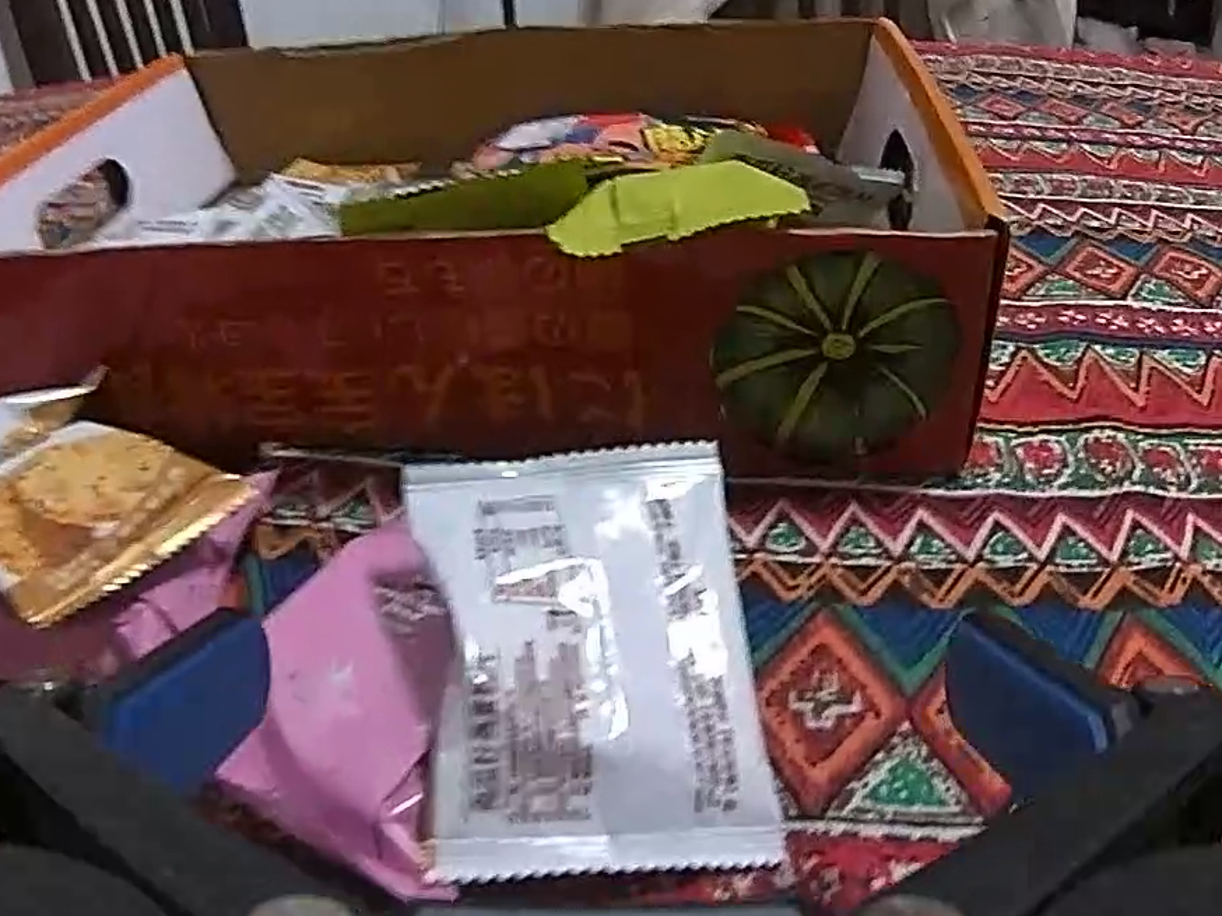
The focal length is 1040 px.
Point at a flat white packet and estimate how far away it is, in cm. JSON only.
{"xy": [596, 652], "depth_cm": 17.9}
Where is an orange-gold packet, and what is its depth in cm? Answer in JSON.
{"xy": [92, 512], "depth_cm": 21.4}
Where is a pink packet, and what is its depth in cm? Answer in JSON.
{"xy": [344, 694], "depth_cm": 18.4}
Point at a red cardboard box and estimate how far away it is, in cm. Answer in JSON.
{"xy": [470, 344], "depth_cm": 25.1}
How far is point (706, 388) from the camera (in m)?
0.252
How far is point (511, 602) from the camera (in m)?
0.183
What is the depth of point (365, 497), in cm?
27.0
